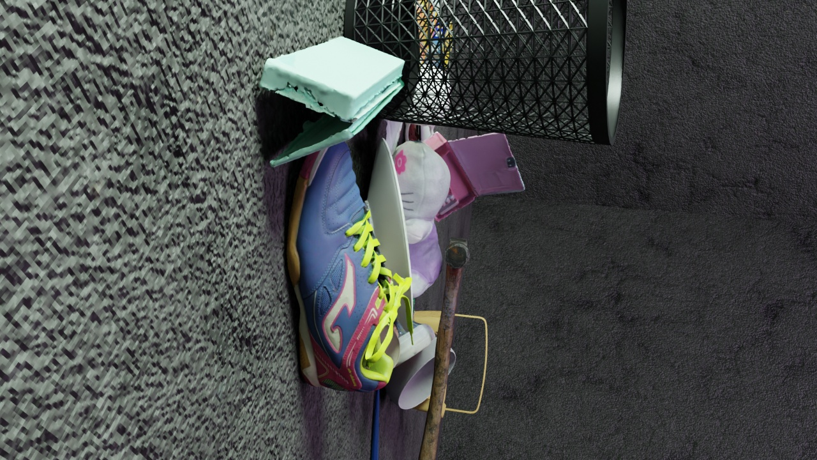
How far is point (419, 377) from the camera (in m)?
0.96
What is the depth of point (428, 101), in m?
0.83
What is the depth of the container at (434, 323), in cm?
111.2
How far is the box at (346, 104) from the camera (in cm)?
47.0
